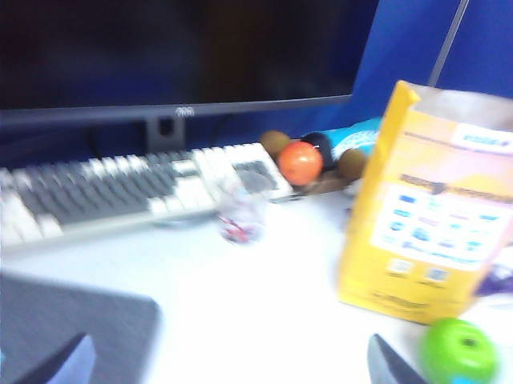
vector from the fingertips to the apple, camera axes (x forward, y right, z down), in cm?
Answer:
(28.2, 21.0, 12.6)
